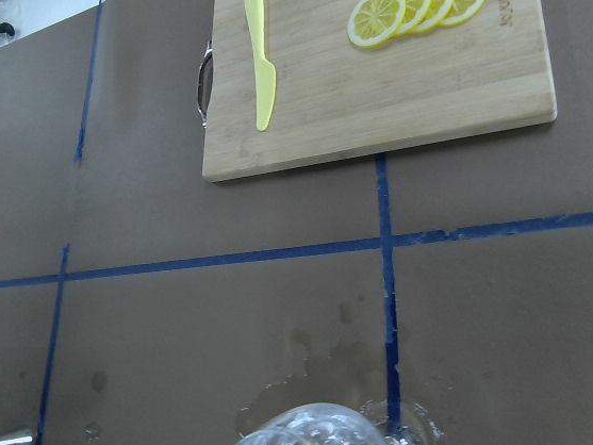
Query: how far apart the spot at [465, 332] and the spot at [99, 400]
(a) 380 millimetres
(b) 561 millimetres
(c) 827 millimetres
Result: (a) 380 millimetres
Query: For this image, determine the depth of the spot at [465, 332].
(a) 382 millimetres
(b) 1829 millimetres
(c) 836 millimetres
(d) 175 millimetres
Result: (a) 382 millimetres
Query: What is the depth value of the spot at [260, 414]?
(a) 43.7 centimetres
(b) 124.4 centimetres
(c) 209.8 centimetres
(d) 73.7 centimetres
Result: (a) 43.7 centimetres
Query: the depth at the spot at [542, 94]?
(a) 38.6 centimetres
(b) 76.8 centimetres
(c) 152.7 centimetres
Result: (a) 38.6 centimetres
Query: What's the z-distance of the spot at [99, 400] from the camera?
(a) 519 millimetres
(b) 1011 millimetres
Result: (a) 519 millimetres
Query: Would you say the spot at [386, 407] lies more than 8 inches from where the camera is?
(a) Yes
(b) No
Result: (a) Yes
